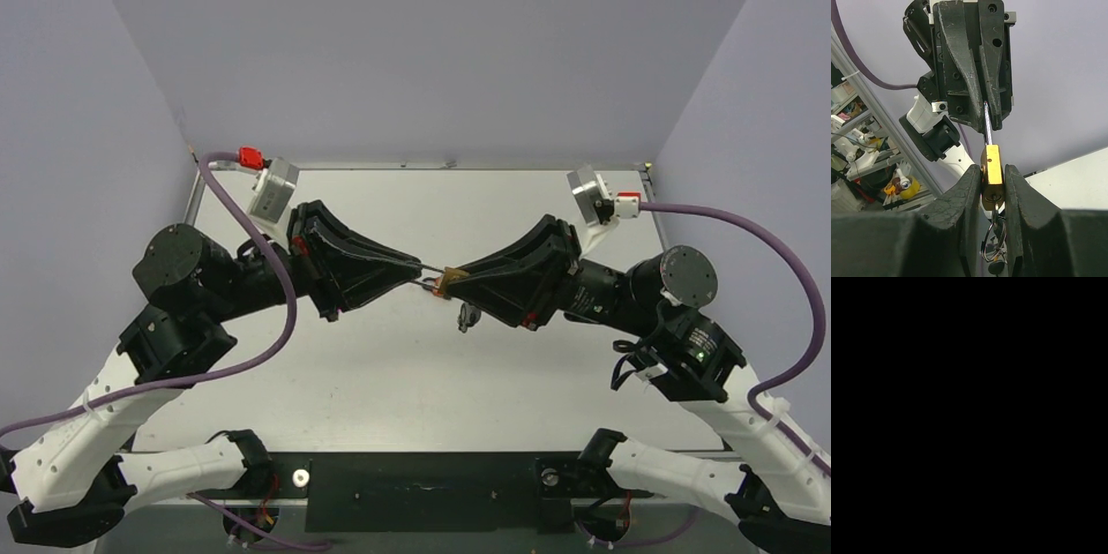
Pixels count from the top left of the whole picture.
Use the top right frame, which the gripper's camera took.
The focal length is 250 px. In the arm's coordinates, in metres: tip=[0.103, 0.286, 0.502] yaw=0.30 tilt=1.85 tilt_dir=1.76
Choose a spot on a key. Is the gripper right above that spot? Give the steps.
Key: at (992, 200)
Spot straight below the gripper: (992, 168)
Gap right in the picture ≈ -0.001 m
Gap up in the picture ≈ -0.021 m
Picture right, in the arm's axes = (cos(yaw), sin(yaw)) = (cos(0.30), sin(0.30)) = (0.955, 0.296)
Picture up, in the arm's axes = (-sin(yaw), cos(yaw)) = (-0.296, 0.955)
Move = gap right × picture right + gap up × picture up = -0.001 × (0.955, 0.296) + (-0.021) × (-0.296, 0.955) = (0.005, -0.020) m
Goal = tip + move = (0.103, 0.286) + (0.005, -0.020) = (0.108, 0.266) m
Distance to move = √(0.005² + (-0.020)²) = 0.021 m
Lined up (within 0.02 m)? 0.021 ≥ 0.02, so no
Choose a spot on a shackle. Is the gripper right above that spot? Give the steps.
Shackle: at (985, 123)
Spot straight below the gripper: (992, 168)
Gap right in the picture ≈ 0.002 m
Gap up in the picture ≈ 0.029 m
Picture right, in the arm's axes = (cos(yaw), sin(yaw)) = (cos(0.30), sin(0.30)) = (0.955, 0.296)
Picture up, in the arm's axes = (-sin(yaw), cos(yaw)) = (-0.296, 0.955)
Move = gap right × picture right + gap up × picture up = 0.002 × (0.955, 0.296) + 0.029 × (-0.296, 0.955) = (-0.007, 0.028) m
Goal = tip + move = (0.103, 0.286) + (-0.007, 0.028) = (0.096, 0.314) m
Distance to move = √((-0.007)² + 0.028²) = 0.029 m
Lined up (within 0.02 m)? 0.029 ≥ 0.02, so no
